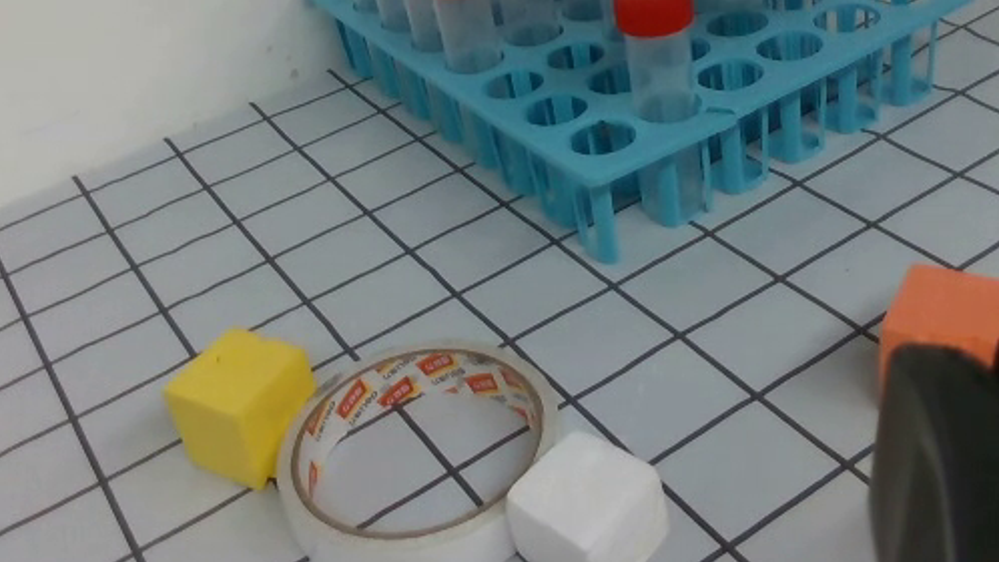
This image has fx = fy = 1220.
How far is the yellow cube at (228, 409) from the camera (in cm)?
41.0
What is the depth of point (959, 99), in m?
0.556
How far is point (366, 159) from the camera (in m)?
0.592
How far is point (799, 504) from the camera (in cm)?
36.4
